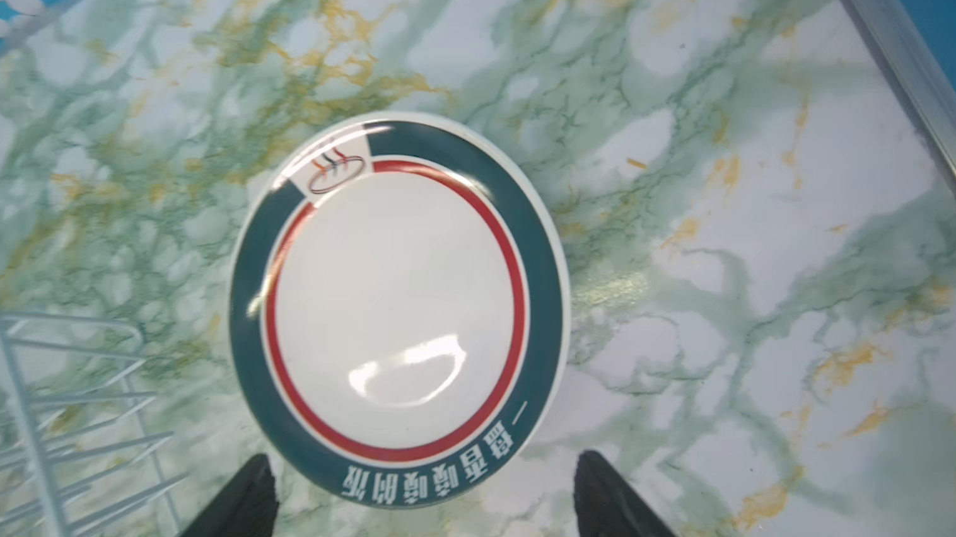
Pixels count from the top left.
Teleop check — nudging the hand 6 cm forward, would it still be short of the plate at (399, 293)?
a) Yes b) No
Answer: a
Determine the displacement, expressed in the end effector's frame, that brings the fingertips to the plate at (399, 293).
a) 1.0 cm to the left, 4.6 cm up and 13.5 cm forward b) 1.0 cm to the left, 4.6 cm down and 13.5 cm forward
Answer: b
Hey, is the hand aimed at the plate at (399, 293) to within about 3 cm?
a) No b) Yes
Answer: a
